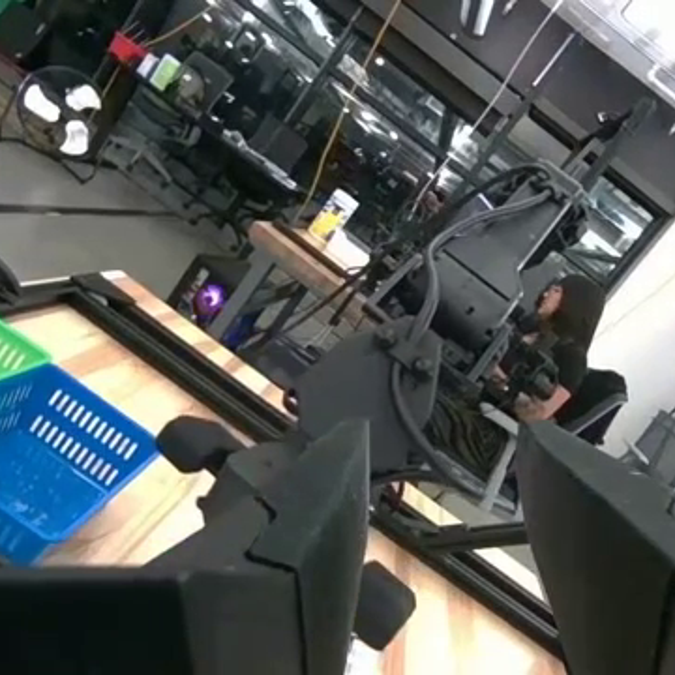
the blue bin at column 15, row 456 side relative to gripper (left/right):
left
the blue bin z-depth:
44.1cm
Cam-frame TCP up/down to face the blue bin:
down
